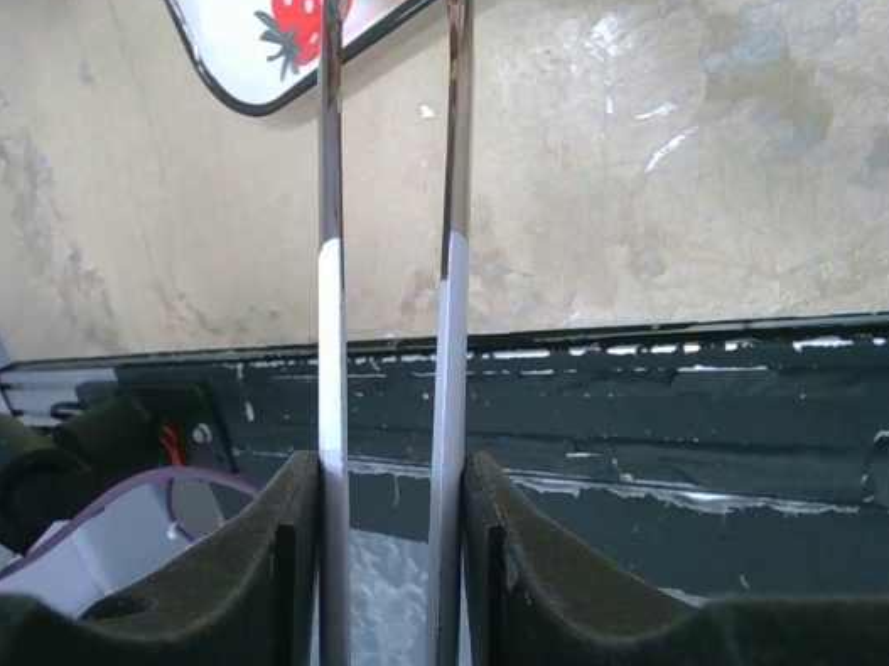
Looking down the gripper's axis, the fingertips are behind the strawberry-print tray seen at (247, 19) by 10 in.
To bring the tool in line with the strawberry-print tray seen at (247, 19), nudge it left.
